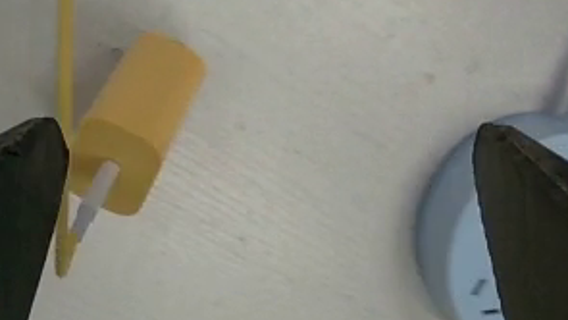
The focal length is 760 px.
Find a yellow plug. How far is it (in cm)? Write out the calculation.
Position in the image: (129, 126)
Edge pixels: (94, 102), (172, 140)
Size in pixels = √((172 − 94)² + (140 − 102)²) = 87 px
Actual size ≈ 2.6 cm
Depth = focal length × actual size / size in pixels = 760 × 2.6 / 87 = 22.7 cm
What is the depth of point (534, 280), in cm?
11.3
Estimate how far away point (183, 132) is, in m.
0.286
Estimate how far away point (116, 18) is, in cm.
27.1
